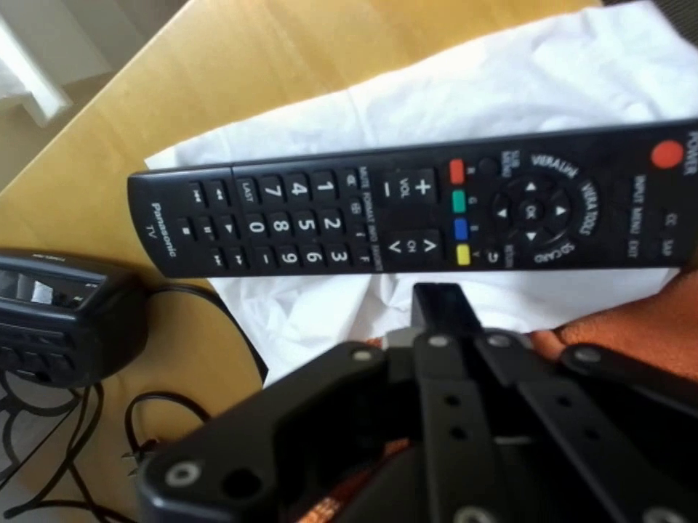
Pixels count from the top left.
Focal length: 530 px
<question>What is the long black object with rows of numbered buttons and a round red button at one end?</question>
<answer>It is a Panasonic TV remote control.</answer>
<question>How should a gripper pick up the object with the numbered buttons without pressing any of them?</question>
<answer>Grip it by its long side edges.</answer>
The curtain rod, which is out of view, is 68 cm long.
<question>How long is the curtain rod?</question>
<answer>68 cm long</answer>
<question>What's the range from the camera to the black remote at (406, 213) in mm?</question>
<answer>197 mm</answer>
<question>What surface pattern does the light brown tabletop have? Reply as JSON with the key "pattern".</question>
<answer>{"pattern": "wood grain"}</answer>
